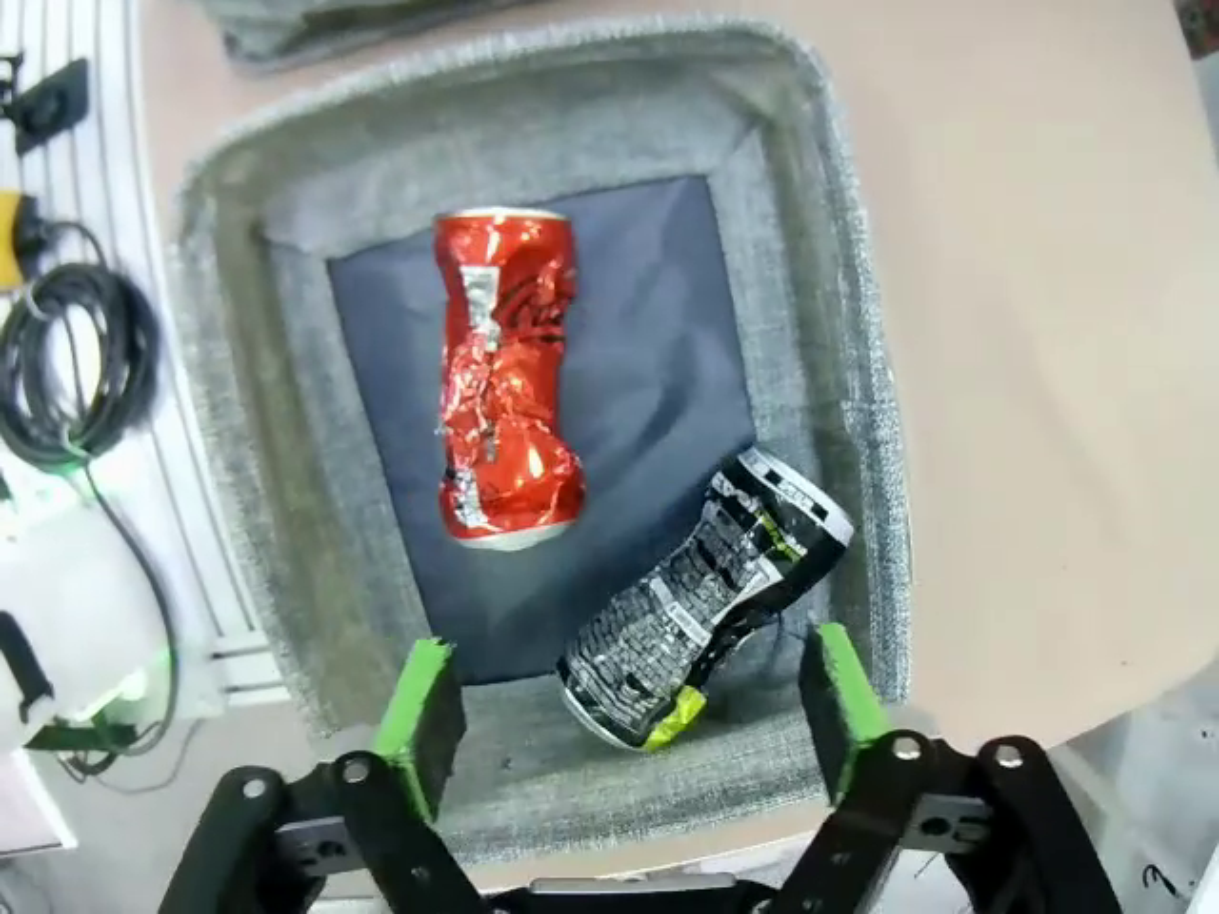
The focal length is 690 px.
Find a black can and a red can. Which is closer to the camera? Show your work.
Black can: at (705, 600), depth ≈ 26.4 cm
Red can: at (501, 374), depth ≈ 23.5 cm
Comparison: 23.5 < 26.4
Answer: red can
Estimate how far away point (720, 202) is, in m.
0.263
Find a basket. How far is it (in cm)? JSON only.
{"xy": [229, 381], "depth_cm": 20.9}
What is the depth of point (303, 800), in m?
0.088
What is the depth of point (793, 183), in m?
0.239
